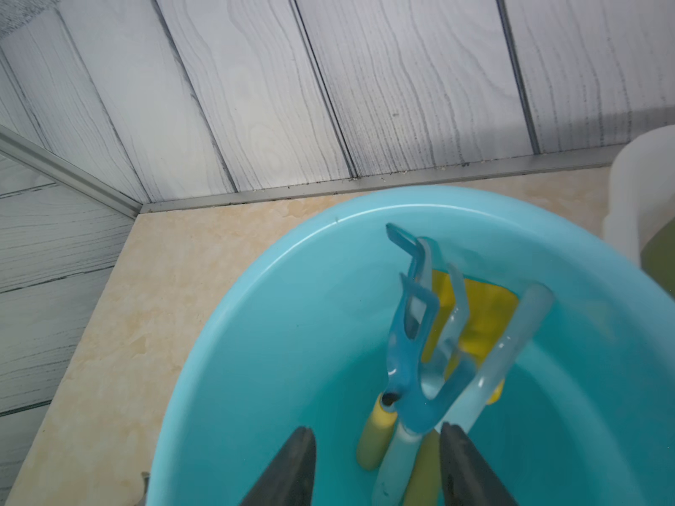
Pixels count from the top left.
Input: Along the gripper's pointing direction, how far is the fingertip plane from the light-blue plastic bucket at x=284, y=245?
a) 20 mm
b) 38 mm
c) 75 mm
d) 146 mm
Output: c)
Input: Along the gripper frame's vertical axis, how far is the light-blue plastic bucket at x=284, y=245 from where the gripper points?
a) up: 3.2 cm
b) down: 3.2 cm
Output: a)
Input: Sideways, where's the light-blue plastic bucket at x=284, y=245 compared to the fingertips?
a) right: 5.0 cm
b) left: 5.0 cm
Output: b)
